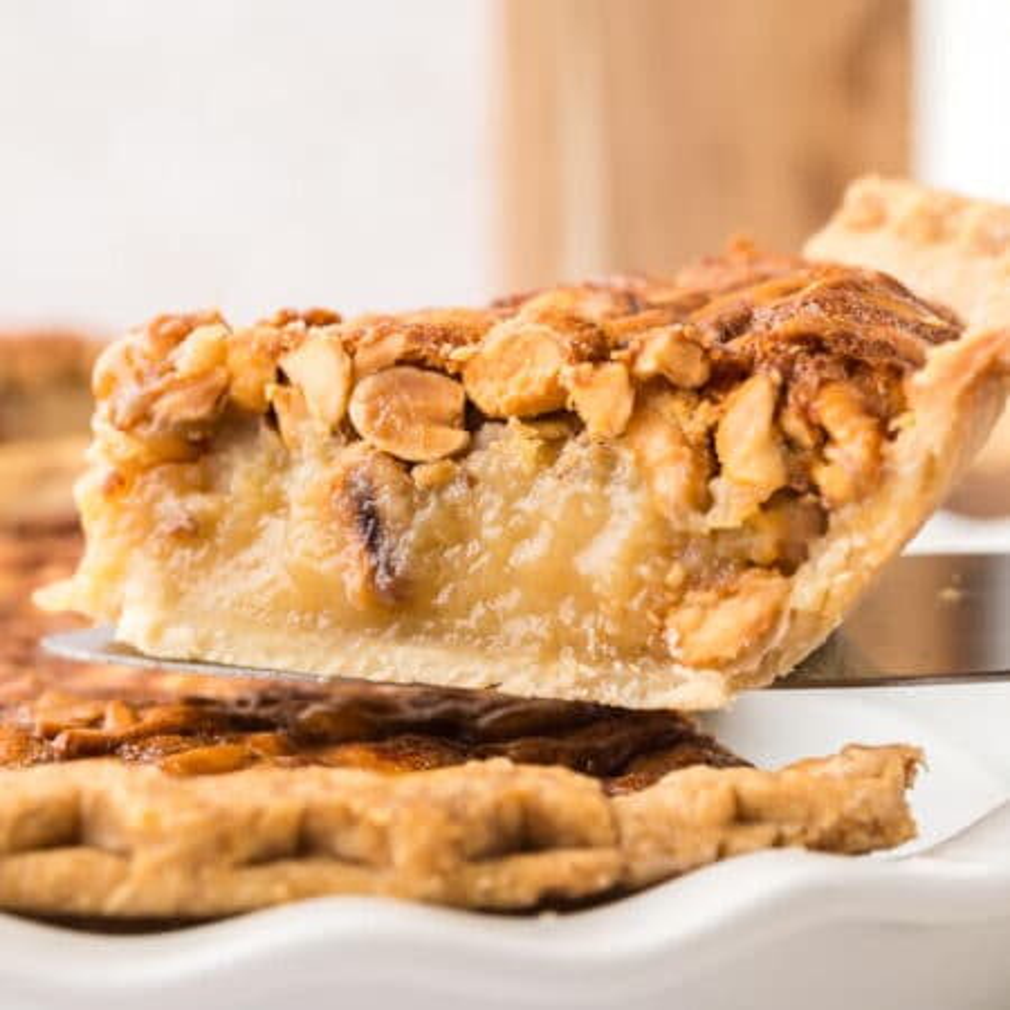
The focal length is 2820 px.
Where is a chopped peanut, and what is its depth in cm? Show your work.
Position in the image: (667, 454)
Opposite edges: (645, 398), (690, 508)
Size in the image = √((690 − 645)² + (508 − 398)²) = 119 px
Actual size ≈ 1.4 cm
Distance from the camera = focal length × actual size / size in the image = 2820 × 1.4 / 119 = 33.2 cm
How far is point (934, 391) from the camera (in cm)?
32.4
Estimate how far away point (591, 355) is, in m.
0.332
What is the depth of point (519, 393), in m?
0.334
